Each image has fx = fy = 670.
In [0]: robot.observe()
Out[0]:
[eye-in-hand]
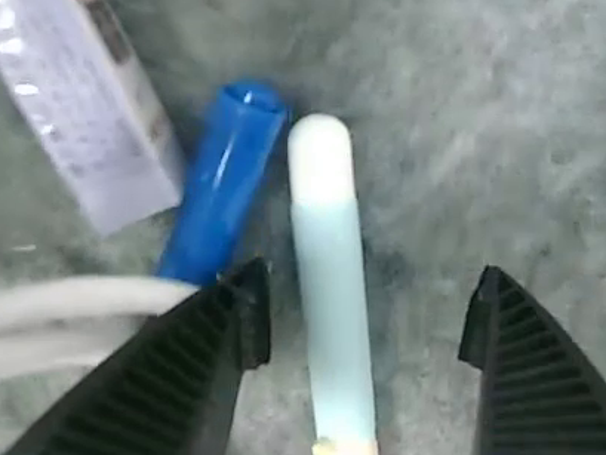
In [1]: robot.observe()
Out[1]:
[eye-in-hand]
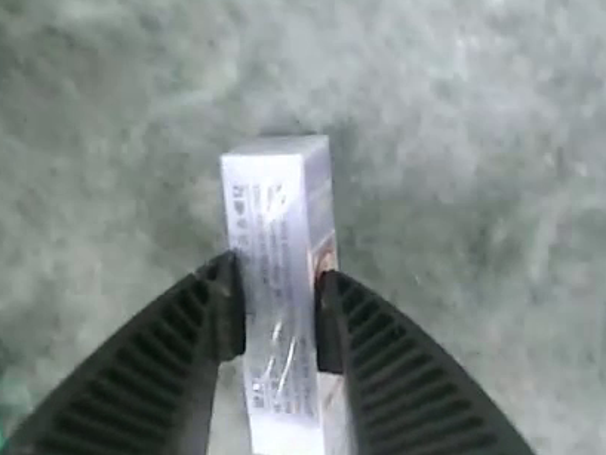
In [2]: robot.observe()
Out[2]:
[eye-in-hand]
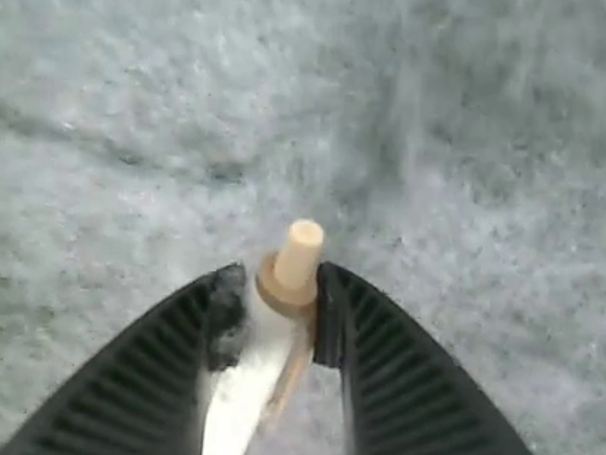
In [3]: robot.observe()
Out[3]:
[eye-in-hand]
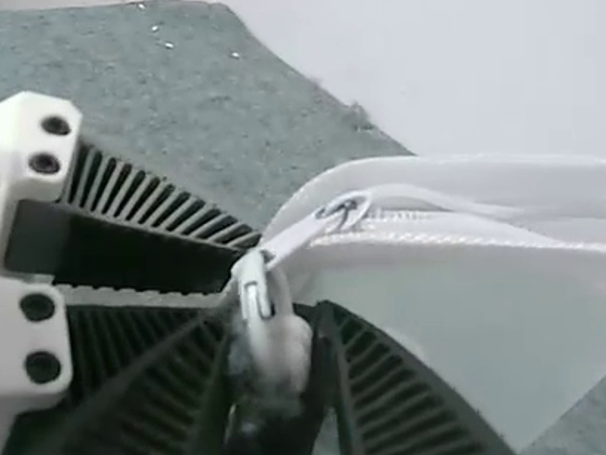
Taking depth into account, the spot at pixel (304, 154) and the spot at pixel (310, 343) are 39.8 cm apart.
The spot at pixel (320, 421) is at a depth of 11.8 cm.
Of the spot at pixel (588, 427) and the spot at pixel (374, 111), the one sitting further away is the spot at pixel (374, 111).
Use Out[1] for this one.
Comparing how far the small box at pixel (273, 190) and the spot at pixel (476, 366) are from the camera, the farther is the spot at pixel (476, 366).
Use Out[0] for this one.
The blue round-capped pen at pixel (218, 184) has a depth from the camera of 11.3 cm.
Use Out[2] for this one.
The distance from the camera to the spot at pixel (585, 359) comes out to 16.8 cm.
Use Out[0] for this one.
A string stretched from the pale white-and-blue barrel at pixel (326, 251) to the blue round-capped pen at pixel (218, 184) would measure 2.3 cm.
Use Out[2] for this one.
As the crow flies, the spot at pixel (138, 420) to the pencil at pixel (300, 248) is 4.0 cm.
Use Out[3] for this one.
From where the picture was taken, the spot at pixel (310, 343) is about 12.0 cm away.
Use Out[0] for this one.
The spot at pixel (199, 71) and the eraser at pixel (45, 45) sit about 2.7 cm from each other.
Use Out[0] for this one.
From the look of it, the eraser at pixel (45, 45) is 10.0 cm from the camera.
